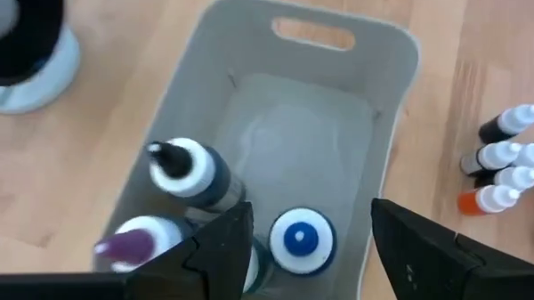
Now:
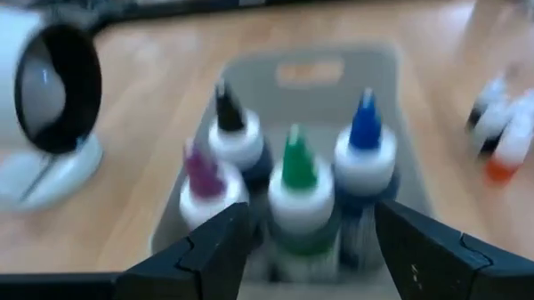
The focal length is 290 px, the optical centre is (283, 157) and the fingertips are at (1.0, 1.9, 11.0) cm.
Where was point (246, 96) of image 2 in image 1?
[236, 39]
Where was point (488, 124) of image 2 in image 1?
[493, 155]
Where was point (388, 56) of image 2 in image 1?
[411, 42]
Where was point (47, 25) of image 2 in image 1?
out of view
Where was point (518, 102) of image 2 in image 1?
[530, 147]
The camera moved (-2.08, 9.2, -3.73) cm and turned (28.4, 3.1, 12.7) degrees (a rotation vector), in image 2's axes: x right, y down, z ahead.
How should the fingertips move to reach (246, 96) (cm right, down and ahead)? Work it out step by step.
Same point in image 1: (236, 39)
Lens distortion: small
Corrected for the turn = (236, 39) rotated by (-28.4, -3.1, -12.7) degrees = (215, 201)
Disparity in y = 201 − 96 = 105 px
Pixels from centre = 201 − 157 = 44 px
Depth = (focal length × move down − pixels from centre × move ahead) / disparity = (290 × 9.2 − 44 × (-3.73)) / 105 = (2668 − (-164.12)) / 105 = 2832.12 / 105 = 27.0 cm
Right of the camera = (x − centre x) × depth / focal length = (246 − 283) × 27.0 / 290 = -3.4 cm
Down from the camera = (y − centre y) × depth / focal length = (96 − 157) × 27.0 / 290 = -5.7 cm
From the fingertips = (right, down, depth) − fingertips = (-3.4, -5.7, 27.0) − (1.0, 1.9, 11.0) = (-4.4, -7.6, 16.0) cm
Between the fingers? no
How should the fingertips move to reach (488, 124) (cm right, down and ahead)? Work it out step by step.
Same point in image 1: (493, 155)
Lens distortion: small
Corrected for the turn = (493, 155) rotated by (-28.4, -3.1, -12.7) degrees = (497, 256)
Disparity in y = 256 − 124 = 132 px
Pixels from centre = 256 − 157 = 99 px
Depth = (focal length × move down − pixels from centre × move ahead) / disparity = (290 × 9.2 − 99 × (-3.73)) / 132 = (2668 − (-369.27)) / 132 = 3037.27 / 132 = 23.0 cm
Right of the camera ≈ 16.5 cm
Down from the camera ≈ -2.7 cm
From the fingertips = (right, down, depth) − fingertips = (16.5, -2.7, 23.0) − (1.0, 1.9, 11.0) = (15.5, -4.6, 12.0) cm
Between the fingers? no
